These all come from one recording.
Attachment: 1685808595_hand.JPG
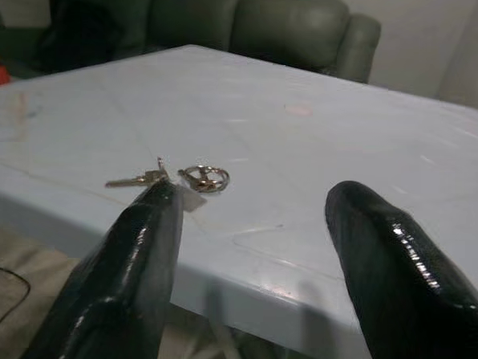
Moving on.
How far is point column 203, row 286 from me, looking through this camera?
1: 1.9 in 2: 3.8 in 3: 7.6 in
3: 7.6 in
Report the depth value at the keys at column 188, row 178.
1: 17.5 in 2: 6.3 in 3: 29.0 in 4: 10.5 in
4: 10.5 in
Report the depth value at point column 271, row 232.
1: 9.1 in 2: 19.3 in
1: 9.1 in
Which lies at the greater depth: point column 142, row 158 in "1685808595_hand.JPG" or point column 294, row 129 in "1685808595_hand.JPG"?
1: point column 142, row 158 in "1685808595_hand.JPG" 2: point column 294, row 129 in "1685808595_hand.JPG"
2: point column 294, row 129 in "1685808595_hand.JPG"
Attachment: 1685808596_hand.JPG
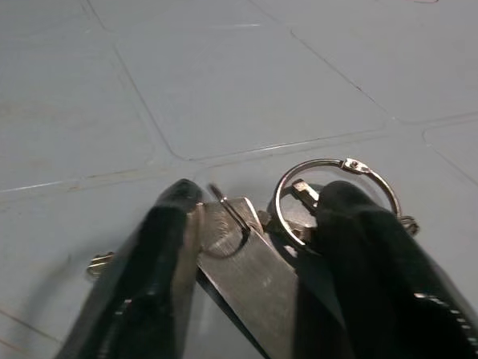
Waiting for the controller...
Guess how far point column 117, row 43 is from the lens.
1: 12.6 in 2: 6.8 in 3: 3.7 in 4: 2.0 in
2: 6.8 in
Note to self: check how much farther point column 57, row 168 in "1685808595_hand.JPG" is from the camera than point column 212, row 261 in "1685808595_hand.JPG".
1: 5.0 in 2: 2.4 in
2: 2.4 in
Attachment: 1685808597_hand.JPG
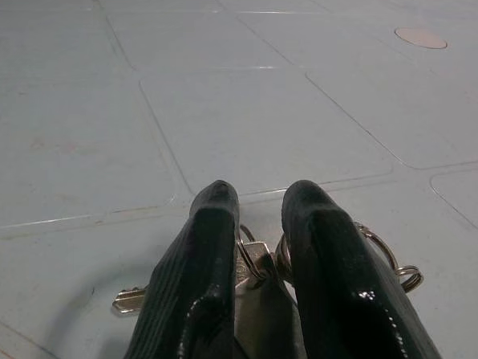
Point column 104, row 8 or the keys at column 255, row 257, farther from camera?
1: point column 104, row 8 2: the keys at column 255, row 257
1: point column 104, row 8
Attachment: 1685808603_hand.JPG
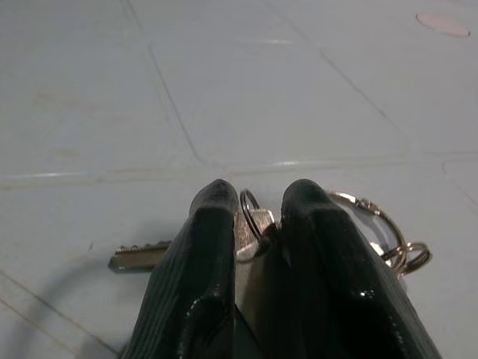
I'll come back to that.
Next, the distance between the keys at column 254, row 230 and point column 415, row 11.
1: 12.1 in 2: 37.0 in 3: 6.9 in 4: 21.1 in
1: 12.1 in
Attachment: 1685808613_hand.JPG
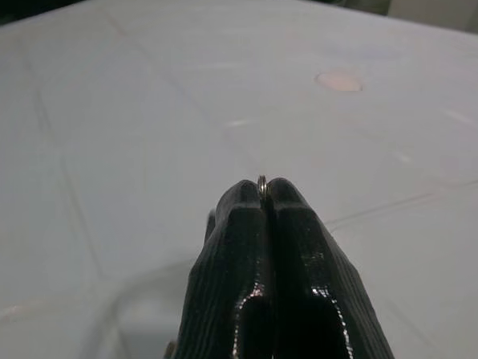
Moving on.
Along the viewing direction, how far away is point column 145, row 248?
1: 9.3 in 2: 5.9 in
2: 5.9 in
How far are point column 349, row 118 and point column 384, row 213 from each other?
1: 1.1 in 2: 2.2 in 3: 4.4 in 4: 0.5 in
3: 4.4 in
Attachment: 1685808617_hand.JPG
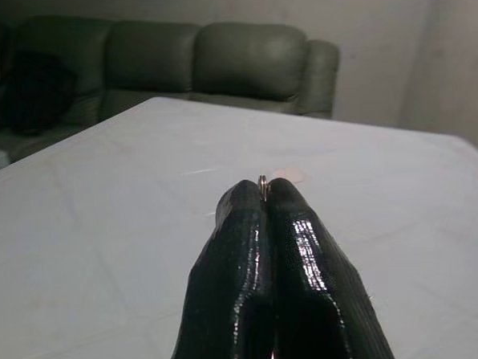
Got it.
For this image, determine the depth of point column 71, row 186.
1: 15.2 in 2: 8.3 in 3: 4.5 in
1: 15.2 in
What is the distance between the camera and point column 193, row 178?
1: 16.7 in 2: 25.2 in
1: 16.7 in
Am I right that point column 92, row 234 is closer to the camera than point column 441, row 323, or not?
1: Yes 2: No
2: No
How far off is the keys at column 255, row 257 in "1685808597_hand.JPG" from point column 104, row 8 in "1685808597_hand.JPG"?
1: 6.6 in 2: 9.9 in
2: 9.9 in
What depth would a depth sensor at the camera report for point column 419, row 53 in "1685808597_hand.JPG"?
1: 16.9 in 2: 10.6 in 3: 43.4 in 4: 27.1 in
2: 10.6 in
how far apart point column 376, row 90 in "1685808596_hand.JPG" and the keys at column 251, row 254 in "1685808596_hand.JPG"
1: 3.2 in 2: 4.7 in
2: 4.7 in
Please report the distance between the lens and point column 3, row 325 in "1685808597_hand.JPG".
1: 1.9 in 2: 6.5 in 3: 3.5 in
3: 3.5 in
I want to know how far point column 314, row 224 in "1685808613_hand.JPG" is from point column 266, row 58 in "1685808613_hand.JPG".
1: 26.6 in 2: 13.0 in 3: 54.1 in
2: 13.0 in
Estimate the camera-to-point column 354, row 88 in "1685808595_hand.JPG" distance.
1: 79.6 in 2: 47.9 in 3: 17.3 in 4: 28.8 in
4: 28.8 in
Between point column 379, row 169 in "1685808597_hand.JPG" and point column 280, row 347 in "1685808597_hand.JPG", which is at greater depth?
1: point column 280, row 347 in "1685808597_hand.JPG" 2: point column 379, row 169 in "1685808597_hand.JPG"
2: point column 379, row 169 in "1685808597_hand.JPG"
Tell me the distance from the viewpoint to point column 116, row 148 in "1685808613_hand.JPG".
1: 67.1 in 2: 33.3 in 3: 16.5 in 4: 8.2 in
4: 8.2 in
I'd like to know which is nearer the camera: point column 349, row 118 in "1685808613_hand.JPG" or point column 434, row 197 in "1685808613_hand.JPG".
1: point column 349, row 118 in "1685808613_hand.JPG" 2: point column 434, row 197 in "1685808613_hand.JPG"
2: point column 434, row 197 in "1685808613_hand.JPG"
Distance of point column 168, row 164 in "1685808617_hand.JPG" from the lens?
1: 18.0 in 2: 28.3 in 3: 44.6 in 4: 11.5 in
1: 18.0 in
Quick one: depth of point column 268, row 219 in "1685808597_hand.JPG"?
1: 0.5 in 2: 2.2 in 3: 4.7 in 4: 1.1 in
3: 4.7 in
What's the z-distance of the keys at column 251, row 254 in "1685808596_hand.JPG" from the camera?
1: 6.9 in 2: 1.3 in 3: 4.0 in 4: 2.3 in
3: 4.0 in
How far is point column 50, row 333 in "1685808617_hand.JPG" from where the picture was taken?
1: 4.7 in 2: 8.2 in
2: 8.2 in
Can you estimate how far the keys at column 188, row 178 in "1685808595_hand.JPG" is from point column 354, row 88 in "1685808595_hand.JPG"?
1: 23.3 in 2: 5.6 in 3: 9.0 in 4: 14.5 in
1: 23.3 in
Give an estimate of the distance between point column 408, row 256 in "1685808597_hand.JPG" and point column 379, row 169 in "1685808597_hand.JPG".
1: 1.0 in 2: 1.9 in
2: 1.9 in
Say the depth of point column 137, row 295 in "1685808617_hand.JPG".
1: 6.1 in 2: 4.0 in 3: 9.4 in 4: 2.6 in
3: 9.4 in
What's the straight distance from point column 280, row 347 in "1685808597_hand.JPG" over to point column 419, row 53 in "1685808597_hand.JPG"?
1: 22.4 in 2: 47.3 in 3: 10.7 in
3: 10.7 in
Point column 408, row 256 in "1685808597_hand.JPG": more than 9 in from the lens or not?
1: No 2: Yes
1: No
